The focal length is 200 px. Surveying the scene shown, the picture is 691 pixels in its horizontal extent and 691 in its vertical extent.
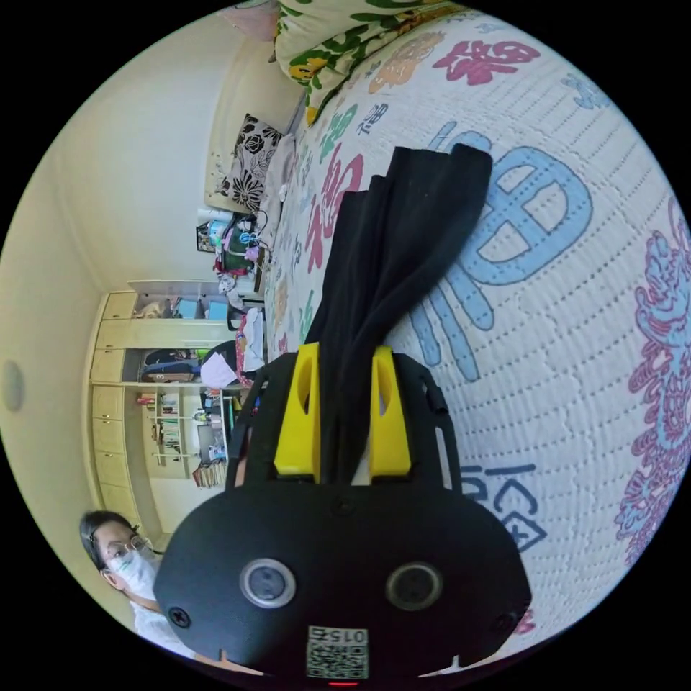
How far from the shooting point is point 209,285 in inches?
93.82

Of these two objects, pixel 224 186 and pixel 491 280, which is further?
pixel 224 186

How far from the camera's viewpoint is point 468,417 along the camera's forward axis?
0.334ft

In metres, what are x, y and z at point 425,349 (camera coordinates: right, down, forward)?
(0.053, -0.001, 0.134)

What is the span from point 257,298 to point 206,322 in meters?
1.030

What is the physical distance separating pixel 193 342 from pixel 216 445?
4.618ft

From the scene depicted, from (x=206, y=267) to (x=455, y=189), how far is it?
291.3cm

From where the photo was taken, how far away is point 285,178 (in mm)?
791

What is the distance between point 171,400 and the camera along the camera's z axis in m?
2.221

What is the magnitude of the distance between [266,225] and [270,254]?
189 millimetres

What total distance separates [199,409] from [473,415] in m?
3.329

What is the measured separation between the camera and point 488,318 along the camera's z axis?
0.305 feet

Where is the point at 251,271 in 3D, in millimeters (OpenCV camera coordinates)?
(-1015, -828, 1904)

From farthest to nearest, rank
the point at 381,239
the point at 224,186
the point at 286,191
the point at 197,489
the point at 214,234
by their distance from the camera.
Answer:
the point at 197,489
the point at 214,234
the point at 224,186
the point at 286,191
the point at 381,239

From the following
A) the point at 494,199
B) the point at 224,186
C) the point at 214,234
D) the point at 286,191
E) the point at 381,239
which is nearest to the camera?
the point at 494,199

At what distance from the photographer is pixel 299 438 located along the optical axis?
0.222 feet

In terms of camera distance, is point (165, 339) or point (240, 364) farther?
point (165, 339)

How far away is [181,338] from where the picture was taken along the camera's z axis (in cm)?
215.0

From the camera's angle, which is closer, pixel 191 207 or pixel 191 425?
pixel 191 207

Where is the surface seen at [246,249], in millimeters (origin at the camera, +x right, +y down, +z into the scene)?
(-910, -905, 1557)

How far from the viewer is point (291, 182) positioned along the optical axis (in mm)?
718

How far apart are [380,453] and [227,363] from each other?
210.6 centimetres

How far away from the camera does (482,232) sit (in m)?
0.090
